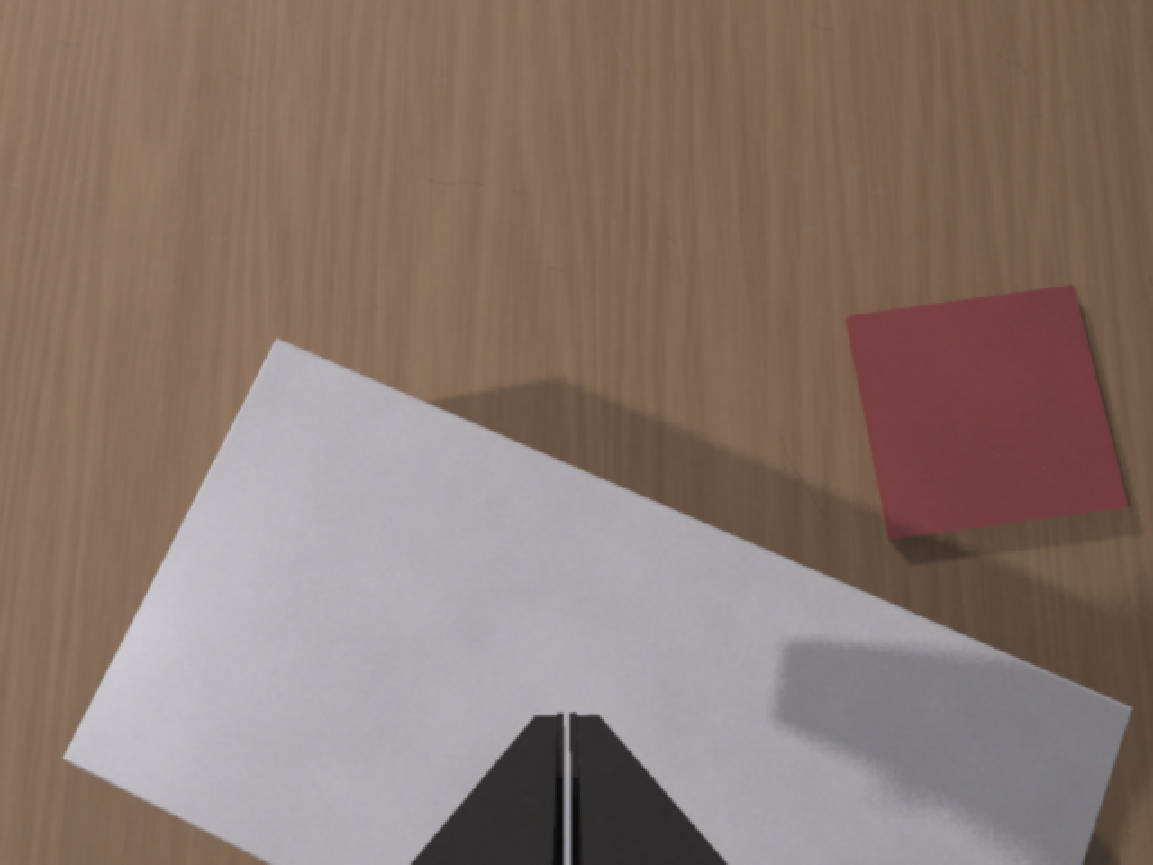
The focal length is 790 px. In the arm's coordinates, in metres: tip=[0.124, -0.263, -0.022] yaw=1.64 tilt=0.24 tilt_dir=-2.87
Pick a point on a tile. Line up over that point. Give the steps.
Tile: pixel (984, 411)
Going straight down, the gripper lands at: (580, 698)
Gap right in the image ~ 0.141 m
Gap up in the image ~ 0.081 m
Image right, in the arm's axes = (cos(yaw), sin(yaw)) = (cos(1.64), sin(1.64)) = (-0.069, 0.998)
Image up, in the arm's axes = (-sin(yaw), cos(yaw)) = (-0.998, -0.069)
Move = gap right * image right + gap up * image up = 0.141 * (-0.069, 0.998) + 0.081 * (-0.998, -0.069) = (-0.091, 0.135) m
Target = tip + move = (0.124, -0.263) + (-0.091, 0.135) = (0.033, -0.128) m
Distance to move = sqrt((-0.091)**2 + 0.135**2) = 0.163 m
Lined up before moving (within 0.02 m)? 0.163 >= 0.02, so no
